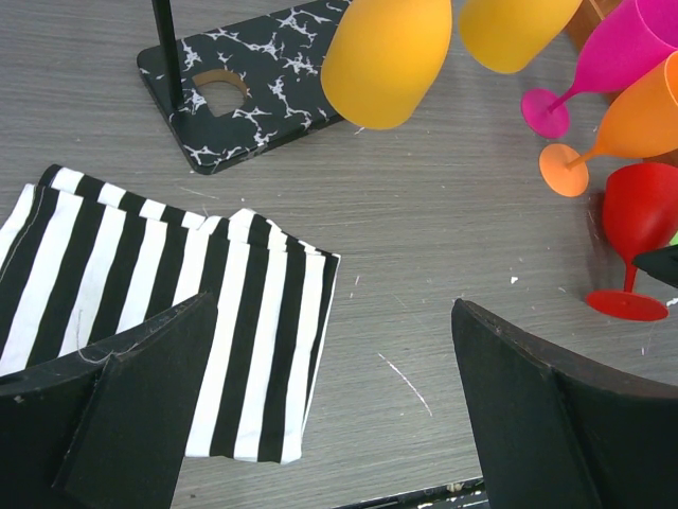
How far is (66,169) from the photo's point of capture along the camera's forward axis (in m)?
0.37

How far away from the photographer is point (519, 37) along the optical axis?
1.141 ft

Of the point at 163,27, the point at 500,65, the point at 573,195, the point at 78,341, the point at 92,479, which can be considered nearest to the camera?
the point at 92,479

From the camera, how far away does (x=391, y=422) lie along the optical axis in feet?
1.27

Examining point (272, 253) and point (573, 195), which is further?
point (573, 195)

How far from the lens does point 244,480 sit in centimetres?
34.4

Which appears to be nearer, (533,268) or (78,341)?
(78,341)

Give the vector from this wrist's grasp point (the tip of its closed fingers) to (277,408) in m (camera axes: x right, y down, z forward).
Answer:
(-0.050, 0.111, 0.199)

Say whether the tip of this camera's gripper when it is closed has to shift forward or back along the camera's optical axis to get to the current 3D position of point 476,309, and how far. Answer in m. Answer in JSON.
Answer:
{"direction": "back", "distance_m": 0.021}

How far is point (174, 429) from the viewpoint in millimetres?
113

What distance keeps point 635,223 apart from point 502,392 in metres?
0.47

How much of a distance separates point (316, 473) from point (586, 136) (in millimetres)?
536

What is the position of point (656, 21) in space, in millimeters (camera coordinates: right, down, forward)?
(326, -241, 424)

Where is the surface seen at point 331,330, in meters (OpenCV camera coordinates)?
(-0.008, 0.070, 0.397)

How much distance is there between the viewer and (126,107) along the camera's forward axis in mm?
402

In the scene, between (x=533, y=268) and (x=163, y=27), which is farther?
(x=533, y=268)

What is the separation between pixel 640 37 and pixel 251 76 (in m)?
0.38

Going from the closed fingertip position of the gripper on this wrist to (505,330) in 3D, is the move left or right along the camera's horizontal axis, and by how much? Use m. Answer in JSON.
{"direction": "right", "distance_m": 0.046}

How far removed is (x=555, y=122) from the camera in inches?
21.45

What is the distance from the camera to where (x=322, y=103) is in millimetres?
440

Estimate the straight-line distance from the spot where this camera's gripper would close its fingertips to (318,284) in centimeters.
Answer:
23.8

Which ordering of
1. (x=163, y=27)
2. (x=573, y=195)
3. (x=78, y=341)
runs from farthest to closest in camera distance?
(x=573, y=195) → (x=78, y=341) → (x=163, y=27)

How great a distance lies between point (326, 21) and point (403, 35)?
0.26 m

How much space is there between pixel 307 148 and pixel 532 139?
0.30 meters

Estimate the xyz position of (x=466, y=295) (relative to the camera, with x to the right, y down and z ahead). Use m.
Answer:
(0.136, 0.042, 0.445)

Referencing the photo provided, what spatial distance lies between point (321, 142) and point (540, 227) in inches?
10.97

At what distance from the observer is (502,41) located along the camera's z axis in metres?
0.36
